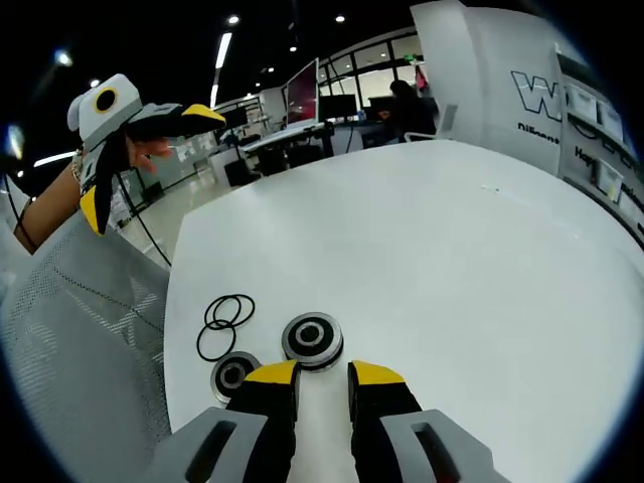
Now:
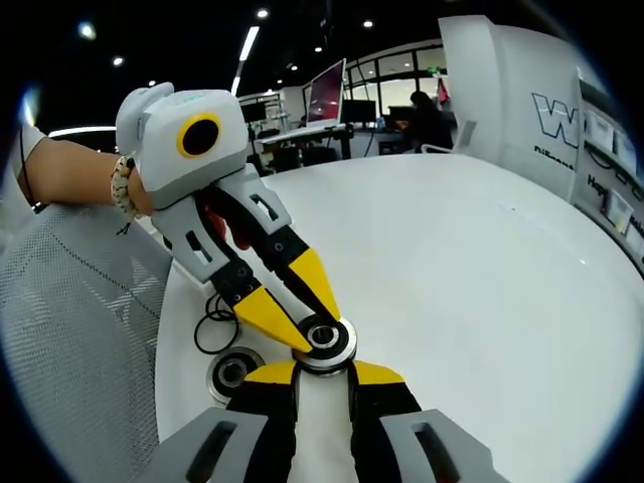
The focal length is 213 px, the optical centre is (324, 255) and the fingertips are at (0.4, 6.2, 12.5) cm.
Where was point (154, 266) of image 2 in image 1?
[153, 283]
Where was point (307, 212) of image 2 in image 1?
[295, 215]
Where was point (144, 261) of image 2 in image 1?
[142, 279]
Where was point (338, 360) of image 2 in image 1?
[325, 355]
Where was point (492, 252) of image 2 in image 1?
[477, 235]
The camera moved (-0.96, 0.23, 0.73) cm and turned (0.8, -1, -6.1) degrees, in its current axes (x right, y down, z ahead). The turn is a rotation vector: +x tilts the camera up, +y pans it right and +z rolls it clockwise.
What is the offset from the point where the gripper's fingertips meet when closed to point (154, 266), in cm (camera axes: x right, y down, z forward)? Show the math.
In image 1: (153, 283)
Lens distortion: too large to triangulate
Depth ≈ 22.5 cm
Right of the camera ≈ -23.5 cm
Down from the camera ≈ 1.5 cm
Offset = (right, down, depth) - fingertips = (-23.5, 1.5, 22.5) - (0.4, 6.2, 12.5) = (-23.9, -4.7, 10.0) cm
Between the fingers? no
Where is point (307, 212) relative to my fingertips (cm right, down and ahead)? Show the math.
In image 1: (295, 215)
Lens distortion: small
Corrected for the turn = (295, 215) rotated by (-0.8, 1, 6.1) degrees = (303, 216)
Disparity in x = 303 - 307 = -4 px, too small to triangulate
Depth ≈ 31.3 cm
Right of the camera = (x - centre x) × depth / focal length = (307 - 324) × 31.3 / 213 = -2.5 cm
Down from the camera = (y - centre y) × depth / focal length = (212 - 255) × 31.3 / 213 = -6.3 cm
Offset = (right, down, depth) - fingertips = (-2.5, -6.3, 31.3) - (0.4, 6.2, 12.5) = (-2.9, -12.5, 18.8) cm
Between the fingers? no
